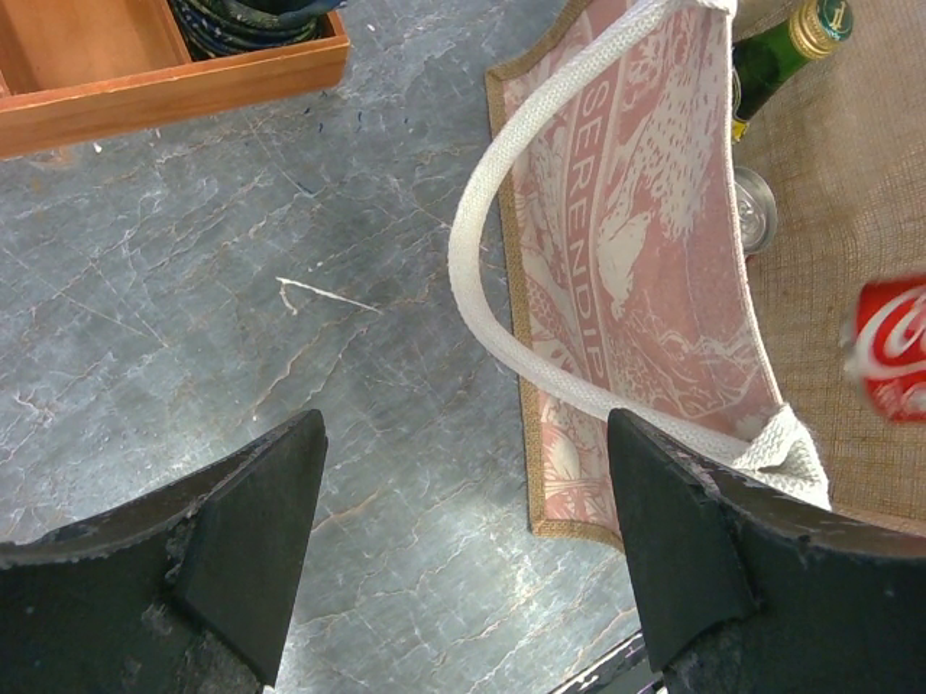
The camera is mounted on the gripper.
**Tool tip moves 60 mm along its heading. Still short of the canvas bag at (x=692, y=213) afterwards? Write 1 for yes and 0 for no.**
1

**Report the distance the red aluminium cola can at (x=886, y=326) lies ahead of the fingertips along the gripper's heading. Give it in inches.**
4.6

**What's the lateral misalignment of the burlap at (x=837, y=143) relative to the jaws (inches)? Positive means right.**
8.4

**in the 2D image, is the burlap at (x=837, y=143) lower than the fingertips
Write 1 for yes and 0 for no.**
0

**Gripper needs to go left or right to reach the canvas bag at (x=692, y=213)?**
right

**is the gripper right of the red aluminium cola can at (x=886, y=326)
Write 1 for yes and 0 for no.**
0

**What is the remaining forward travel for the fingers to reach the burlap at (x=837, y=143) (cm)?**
21.0

